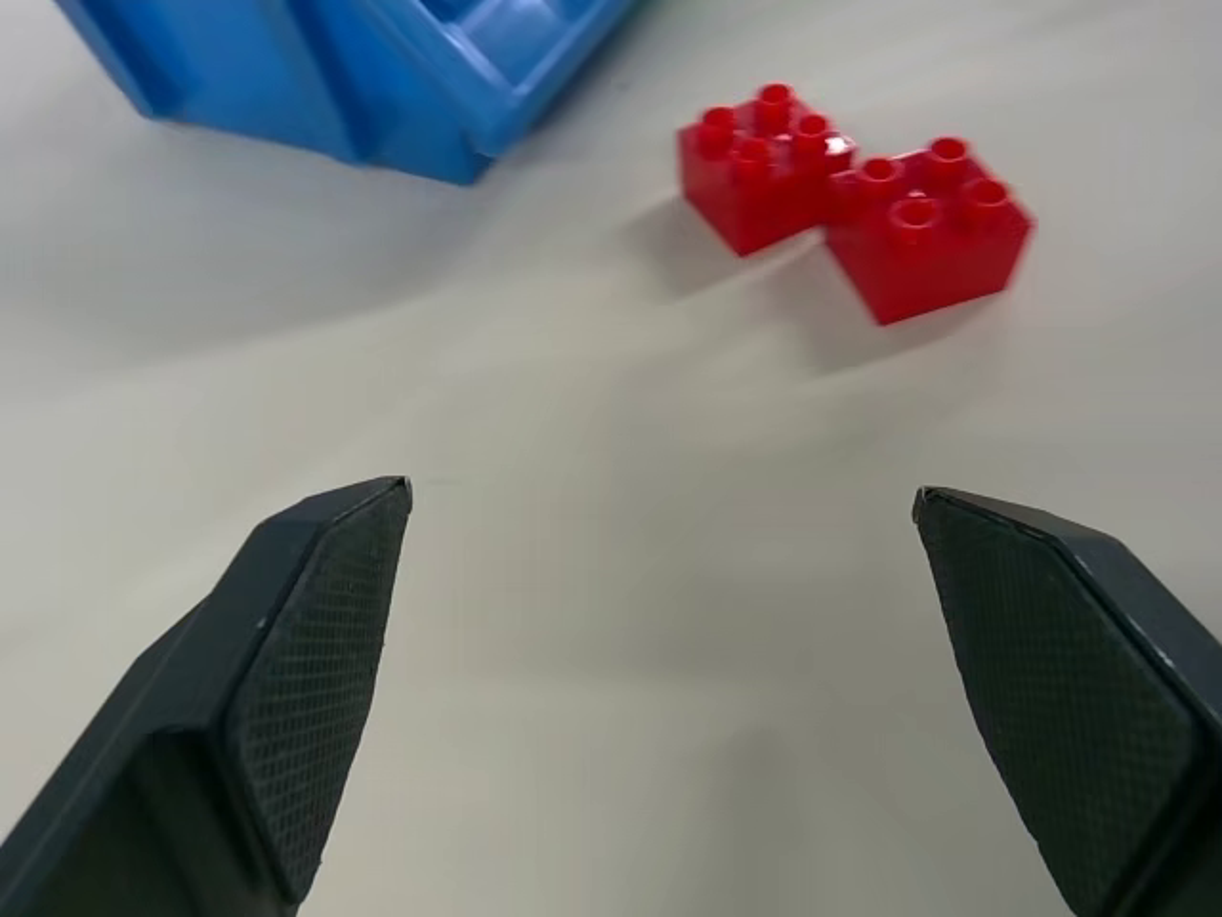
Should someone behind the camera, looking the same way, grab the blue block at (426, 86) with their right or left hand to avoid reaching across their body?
left
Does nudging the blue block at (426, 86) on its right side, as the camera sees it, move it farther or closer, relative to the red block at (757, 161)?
farther
